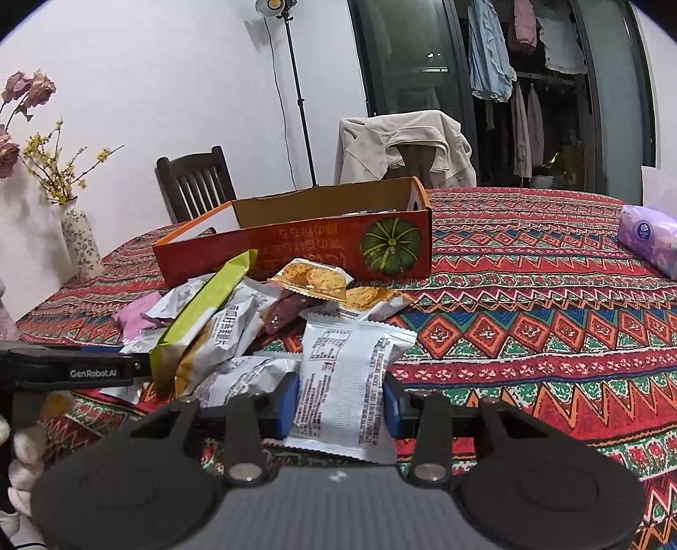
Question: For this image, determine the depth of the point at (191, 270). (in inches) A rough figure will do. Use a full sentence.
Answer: Seen from the camera, the point at (191, 270) lies at a depth of 14in.

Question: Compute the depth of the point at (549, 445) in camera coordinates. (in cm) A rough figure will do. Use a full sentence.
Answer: In this image, the depth of the point at (549, 445) is roughly 6cm.

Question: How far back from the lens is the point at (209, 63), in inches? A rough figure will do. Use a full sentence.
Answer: From the viewpoint of this photo, the point at (209, 63) is 41in away.

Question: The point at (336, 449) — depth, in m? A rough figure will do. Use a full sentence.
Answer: In camera coordinates, the point at (336, 449) has a depth of 0.12m.

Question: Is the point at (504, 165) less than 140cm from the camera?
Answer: No

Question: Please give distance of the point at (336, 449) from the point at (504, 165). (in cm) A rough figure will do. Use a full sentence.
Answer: A string stretched from the point at (336, 449) to the point at (504, 165) would measure 349cm.

